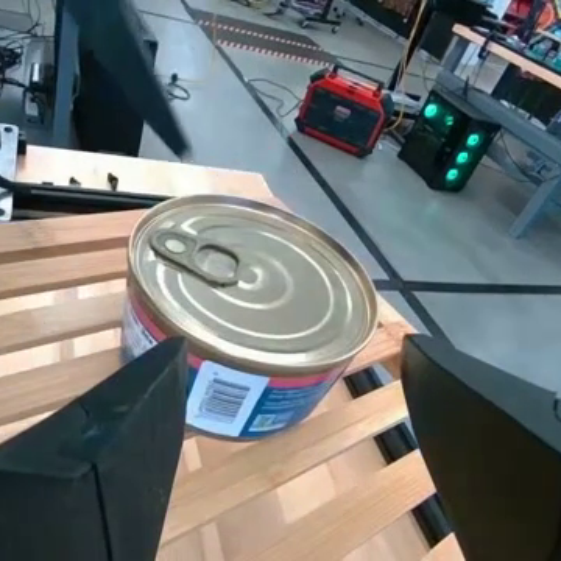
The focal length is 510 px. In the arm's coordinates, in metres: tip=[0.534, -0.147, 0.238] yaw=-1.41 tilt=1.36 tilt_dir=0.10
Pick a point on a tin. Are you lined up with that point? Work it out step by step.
Tin: at (251, 318)
Where the gripper would land if it went straight down: (214, 529)
Error right in the image ≈ -0.003 m
Error up in the image ≈ 0.037 m
Image right, in the arm's axes = (cos(yaw), sin(yaw)) = (cos(-1.41), sin(-1.41)) = (0.160, -0.987)
Image up, in the arm's axes = (-sin(yaw), cos(yaw)) = (0.987, 0.160)
Move = error right × image right + error up × image up = -0.003 × (0.160, -0.987) + 0.037 × (0.987, 0.160) = (0.036, 0.009) m
Goal = tip + move = (0.534, -0.147) + (0.036, 0.009) = (0.570, -0.138) m
Length of the move = √(0.036² + 0.009²) = 0.037 m
Lined up (within 0.02 m)? 0.037 ≥ 0.02, so no
